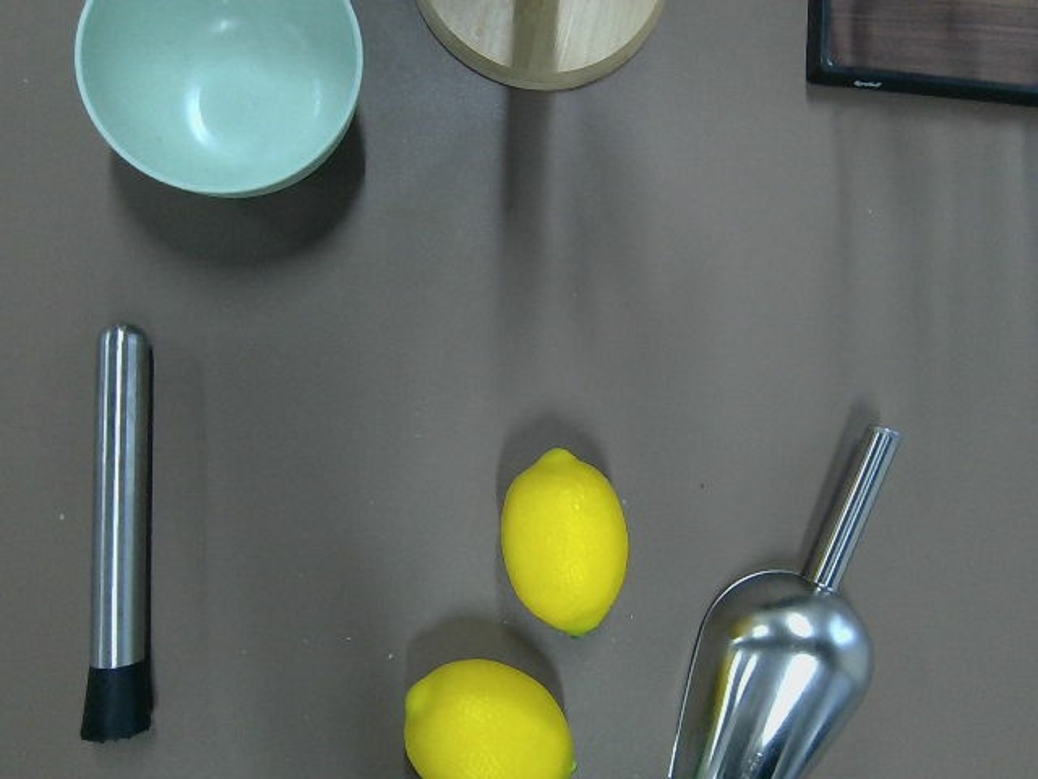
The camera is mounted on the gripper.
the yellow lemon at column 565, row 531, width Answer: 62 mm
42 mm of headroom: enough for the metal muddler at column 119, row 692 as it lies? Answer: yes
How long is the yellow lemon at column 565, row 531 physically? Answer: 89 mm
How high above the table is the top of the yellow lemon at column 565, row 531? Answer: 60 mm
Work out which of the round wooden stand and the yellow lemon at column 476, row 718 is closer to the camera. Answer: the yellow lemon
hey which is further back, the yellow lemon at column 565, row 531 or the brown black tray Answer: the brown black tray
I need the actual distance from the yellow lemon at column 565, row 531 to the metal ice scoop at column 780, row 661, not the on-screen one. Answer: 147 mm
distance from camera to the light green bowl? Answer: 406 mm
